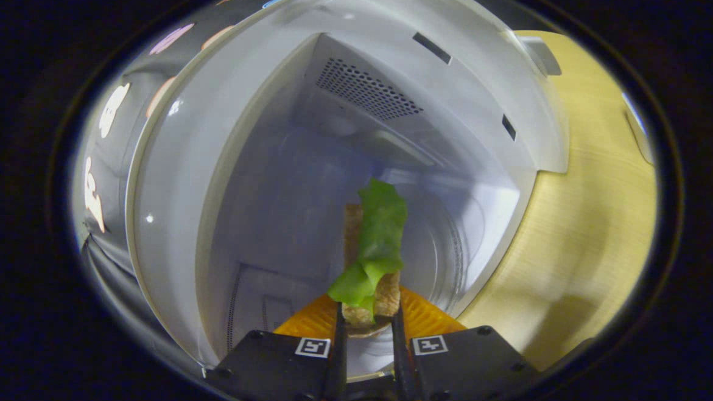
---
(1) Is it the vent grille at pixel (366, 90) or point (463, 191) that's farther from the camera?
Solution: Point (463, 191).
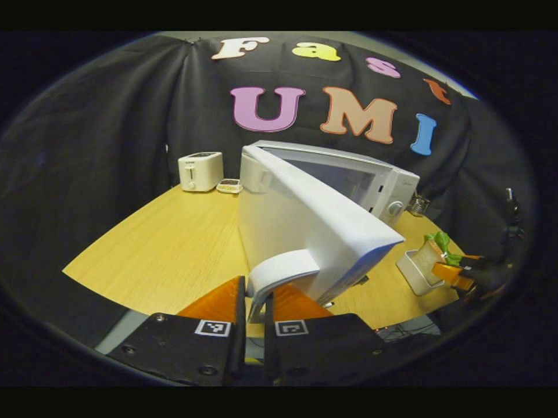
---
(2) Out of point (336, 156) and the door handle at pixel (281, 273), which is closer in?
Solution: The door handle at pixel (281, 273).
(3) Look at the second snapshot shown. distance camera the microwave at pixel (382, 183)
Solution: 15.1 in.
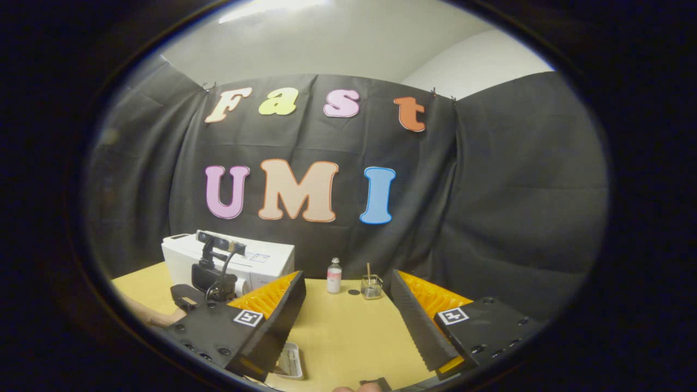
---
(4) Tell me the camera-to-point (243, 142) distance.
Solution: 28.7 in.
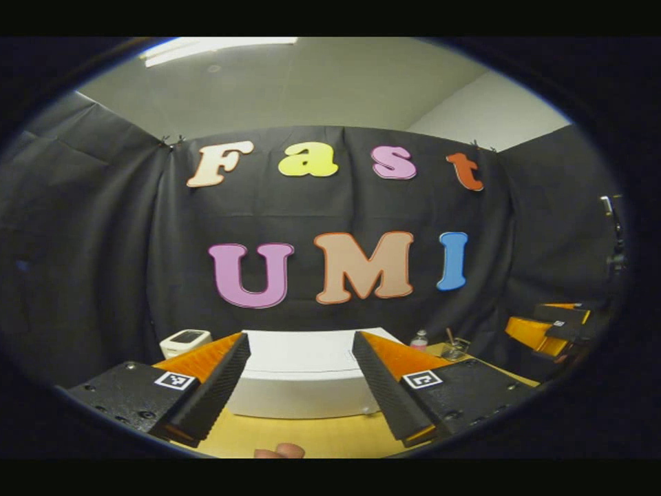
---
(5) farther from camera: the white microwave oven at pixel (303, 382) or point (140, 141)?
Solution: Point (140, 141).
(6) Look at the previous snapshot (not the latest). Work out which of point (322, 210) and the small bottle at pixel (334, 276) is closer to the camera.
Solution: The small bottle at pixel (334, 276).
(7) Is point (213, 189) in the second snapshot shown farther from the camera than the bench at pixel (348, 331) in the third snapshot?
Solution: Yep.
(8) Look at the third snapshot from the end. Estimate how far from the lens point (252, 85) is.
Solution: 23.0 in.
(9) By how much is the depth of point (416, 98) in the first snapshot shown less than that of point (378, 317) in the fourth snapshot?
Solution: 25.9 in.
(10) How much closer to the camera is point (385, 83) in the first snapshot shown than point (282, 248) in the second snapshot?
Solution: 3.4 in.
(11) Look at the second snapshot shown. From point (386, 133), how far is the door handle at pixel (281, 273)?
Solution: 33.4 in.
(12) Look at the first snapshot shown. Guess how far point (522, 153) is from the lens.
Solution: 4.2 in.
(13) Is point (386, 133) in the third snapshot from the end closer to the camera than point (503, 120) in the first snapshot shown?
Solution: Nope.
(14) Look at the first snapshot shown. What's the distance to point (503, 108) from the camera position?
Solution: 3.3 in.
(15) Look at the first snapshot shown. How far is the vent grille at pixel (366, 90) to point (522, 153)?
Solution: 5.0 in.
